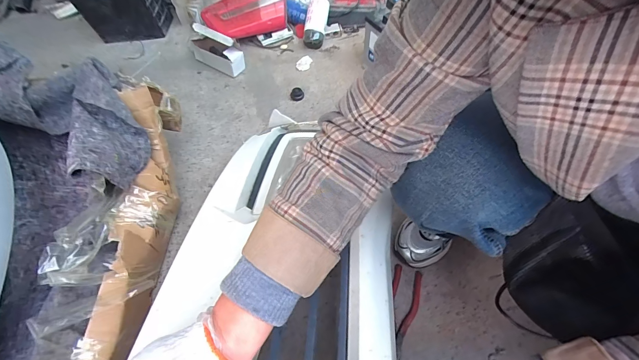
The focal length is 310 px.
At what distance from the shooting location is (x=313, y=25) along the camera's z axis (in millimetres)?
1052

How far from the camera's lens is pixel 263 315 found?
0.821 ft

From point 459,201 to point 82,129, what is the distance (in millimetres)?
575

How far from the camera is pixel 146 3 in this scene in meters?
1.009

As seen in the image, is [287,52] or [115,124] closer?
[115,124]

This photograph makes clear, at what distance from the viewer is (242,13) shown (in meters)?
1.028

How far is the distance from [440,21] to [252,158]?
45.6 centimetres

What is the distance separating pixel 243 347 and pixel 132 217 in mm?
428

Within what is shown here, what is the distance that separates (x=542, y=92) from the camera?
18.1cm

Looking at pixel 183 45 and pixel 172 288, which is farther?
pixel 183 45

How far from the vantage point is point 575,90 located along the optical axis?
0.557ft

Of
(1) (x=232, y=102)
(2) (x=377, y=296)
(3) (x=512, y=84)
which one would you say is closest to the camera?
(3) (x=512, y=84)

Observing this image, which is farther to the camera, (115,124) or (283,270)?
(115,124)

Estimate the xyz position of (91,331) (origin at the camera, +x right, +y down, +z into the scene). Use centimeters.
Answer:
(-33.0, 21.8, 45.1)

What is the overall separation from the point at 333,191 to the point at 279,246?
2.65 inches

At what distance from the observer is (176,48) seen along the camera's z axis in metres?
1.081

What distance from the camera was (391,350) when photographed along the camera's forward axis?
34.0 centimetres

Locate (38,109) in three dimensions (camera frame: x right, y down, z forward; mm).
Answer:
(-542, -136, 602)

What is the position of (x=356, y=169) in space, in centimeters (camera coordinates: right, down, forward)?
(3.4, -0.9, 28.5)

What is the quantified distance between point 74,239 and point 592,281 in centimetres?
71.9

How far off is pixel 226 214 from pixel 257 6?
2.741 feet

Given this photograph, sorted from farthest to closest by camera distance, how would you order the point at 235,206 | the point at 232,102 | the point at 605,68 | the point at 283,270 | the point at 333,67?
the point at 333,67, the point at 232,102, the point at 235,206, the point at 283,270, the point at 605,68

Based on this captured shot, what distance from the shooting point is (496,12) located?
0.169 meters
